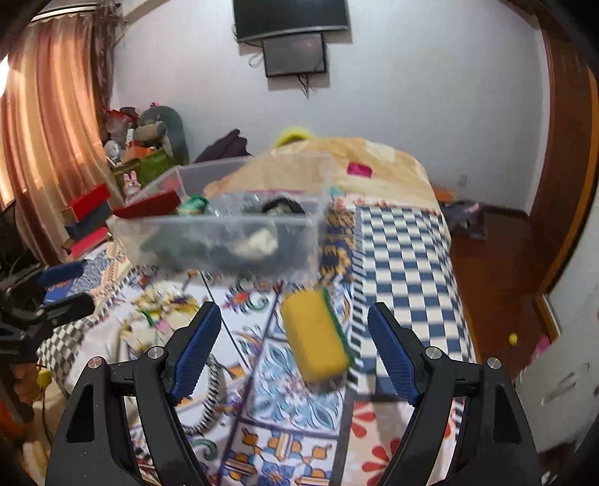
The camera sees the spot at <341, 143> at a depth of 775 mm.
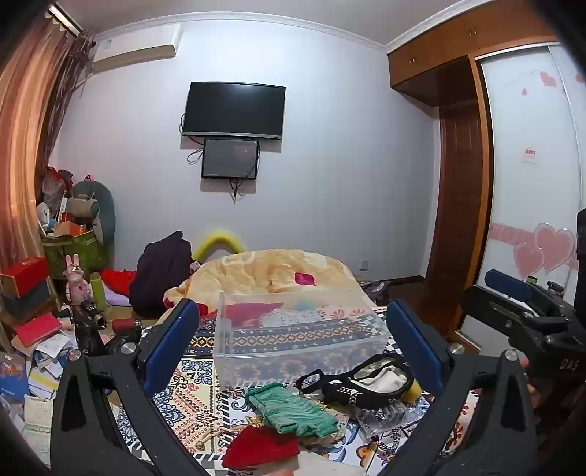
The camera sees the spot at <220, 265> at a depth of 925 mm.
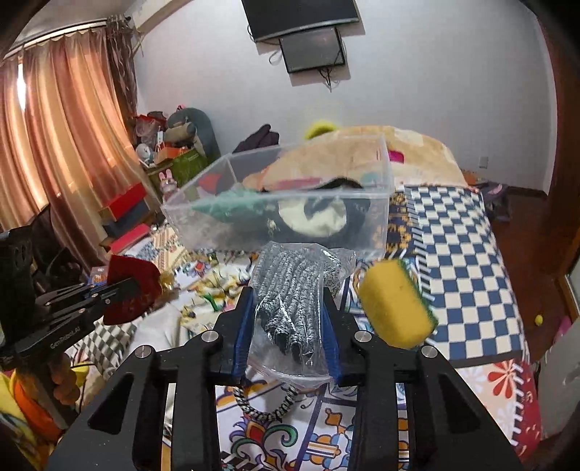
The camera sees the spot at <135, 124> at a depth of 1552 mm.
